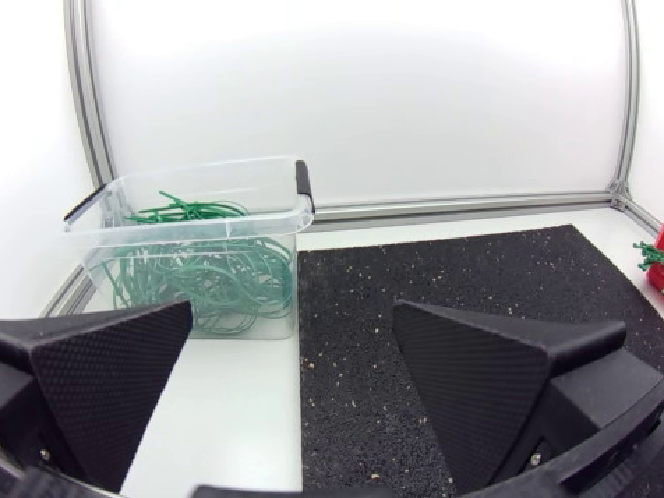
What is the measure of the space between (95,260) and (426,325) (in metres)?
0.340

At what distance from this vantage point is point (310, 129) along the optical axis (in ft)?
1.757

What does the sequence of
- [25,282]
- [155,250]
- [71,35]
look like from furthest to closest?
[71,35], [25,282], [155,250]

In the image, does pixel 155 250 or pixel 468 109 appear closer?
pixel 155 250

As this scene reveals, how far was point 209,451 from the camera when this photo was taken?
240mm

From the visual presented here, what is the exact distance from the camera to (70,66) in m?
0.355

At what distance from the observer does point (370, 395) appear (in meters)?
0.292

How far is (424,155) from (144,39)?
0.577 meters

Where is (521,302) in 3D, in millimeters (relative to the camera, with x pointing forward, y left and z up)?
(390, -271, -79)

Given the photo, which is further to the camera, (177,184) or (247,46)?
(247,46)

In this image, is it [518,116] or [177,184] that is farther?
[518,116]

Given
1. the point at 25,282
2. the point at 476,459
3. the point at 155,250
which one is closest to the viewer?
the point at 476,459

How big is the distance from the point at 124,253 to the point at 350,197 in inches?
17.26

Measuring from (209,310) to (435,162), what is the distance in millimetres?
499

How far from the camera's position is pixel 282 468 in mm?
233

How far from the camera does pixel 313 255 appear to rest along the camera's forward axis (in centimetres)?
50.0

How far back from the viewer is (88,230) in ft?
0.816

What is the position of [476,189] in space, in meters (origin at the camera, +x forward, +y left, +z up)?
(0.639, -0.322, 0.125)

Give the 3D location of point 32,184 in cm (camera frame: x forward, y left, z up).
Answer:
(31.2, 45.1, 8.9)

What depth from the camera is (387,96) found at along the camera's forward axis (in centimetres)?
51.8

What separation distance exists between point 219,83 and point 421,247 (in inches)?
17.54

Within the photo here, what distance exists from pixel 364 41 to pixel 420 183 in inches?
11.73

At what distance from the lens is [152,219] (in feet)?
1.291
